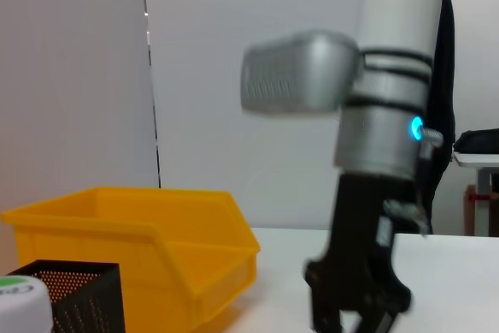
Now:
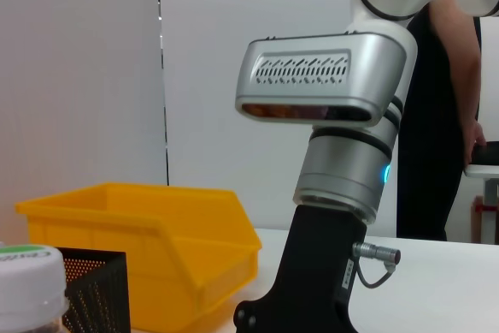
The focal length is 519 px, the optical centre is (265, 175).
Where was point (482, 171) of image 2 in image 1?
[475, 160]
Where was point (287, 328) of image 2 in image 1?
moved
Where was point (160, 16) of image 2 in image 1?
[146, 12]
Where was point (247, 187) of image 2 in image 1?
[241, 185]
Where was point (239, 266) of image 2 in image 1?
[237, 271]
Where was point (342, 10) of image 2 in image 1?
[333, 2]
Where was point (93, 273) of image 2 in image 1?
[85, 288]
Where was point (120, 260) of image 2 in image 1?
[114, 273]
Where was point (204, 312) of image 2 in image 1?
[203, 321]
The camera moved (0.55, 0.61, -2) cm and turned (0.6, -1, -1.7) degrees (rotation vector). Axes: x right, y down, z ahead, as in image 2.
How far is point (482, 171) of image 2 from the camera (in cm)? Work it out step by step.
In image 1: (475, 160)
Lens distortion: small
Without the rotation = (475, 160) rotated by (-0.6, 1, 1.7) degrees = (486, 172)
Shift in x = 486 - 482 = 4 px, too small to triangulate
Estimated depth: about 190.0 cm
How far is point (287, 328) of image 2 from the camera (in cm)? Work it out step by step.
In image 1: it moved, so can't triangulate
Estimated depth: about 31.4 cm
